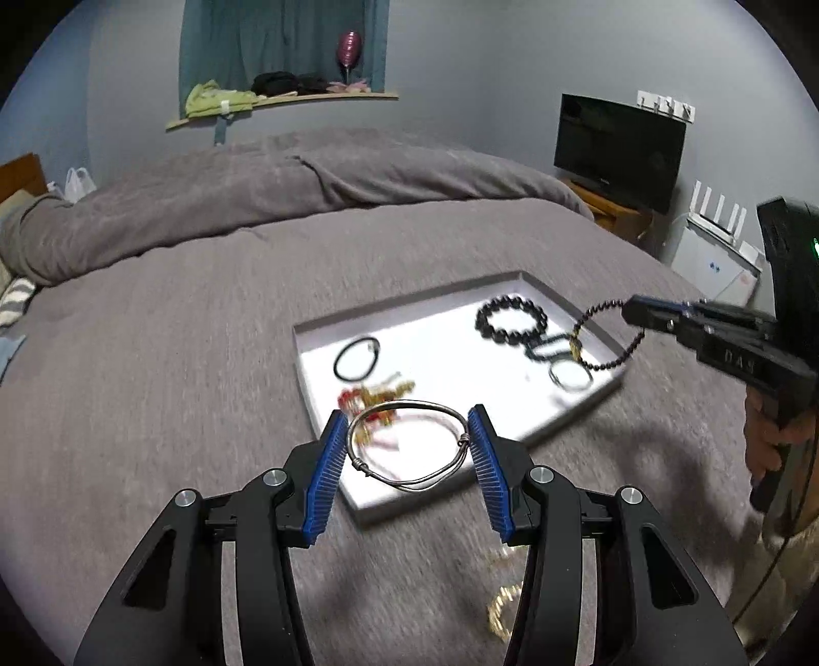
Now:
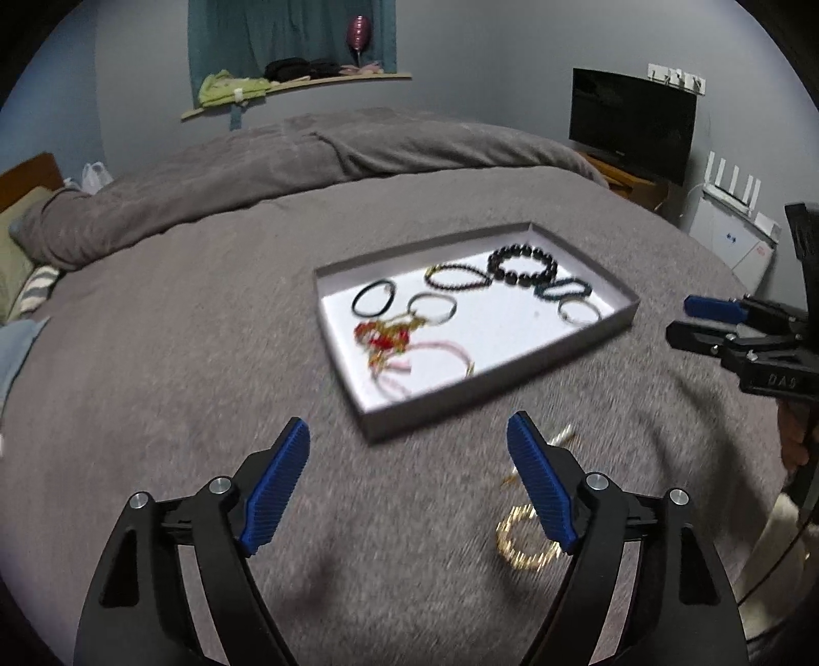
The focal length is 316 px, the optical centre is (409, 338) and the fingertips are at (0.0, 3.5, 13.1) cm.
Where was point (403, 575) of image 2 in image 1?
[399, 655]
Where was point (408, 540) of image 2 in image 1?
[402, 623]
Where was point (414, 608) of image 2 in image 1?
out of view
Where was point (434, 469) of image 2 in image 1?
[425, 554]
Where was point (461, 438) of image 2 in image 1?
[451, 521]
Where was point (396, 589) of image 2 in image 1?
[393, 665]
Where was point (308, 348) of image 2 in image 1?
[289, 414]
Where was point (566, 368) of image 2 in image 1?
[556, 437]
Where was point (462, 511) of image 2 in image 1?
[454, 593]
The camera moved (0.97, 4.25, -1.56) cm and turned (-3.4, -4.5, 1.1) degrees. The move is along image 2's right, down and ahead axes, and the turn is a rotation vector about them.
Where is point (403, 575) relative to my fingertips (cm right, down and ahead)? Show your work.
Same point in image 1: (399, 655)
Lens distortion: too large to triangulate
Depth ≈ 13.7 cm
Right of the camera ≈ -0.3 cm
Down from the camera ≈ 12.9 cm
Offset = (right, down, depth) - fingertips = (-0.3, 12.9, 13.7) - (0.0, 3.5, 13.1) = (-0.3, 9.4, 0.6) cm
Is that point where the fingertips would close? no
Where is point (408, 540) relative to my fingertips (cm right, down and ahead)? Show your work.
Same point in image 1: (402, 623)
Lens distortion: too large to triangulate
Depth ≈ 15.4 cm
Right of the camera ≈ 0.0 cm
Down from the camera ≈ 11.5 cm
Offset = (right, down, depth) - fingertips = (0.0, 11.5, 15.4) - (0.0, 3.5, 13.1) = (0.0, 8.0, 2.3) cm
Is that point where the fingertips would close? no
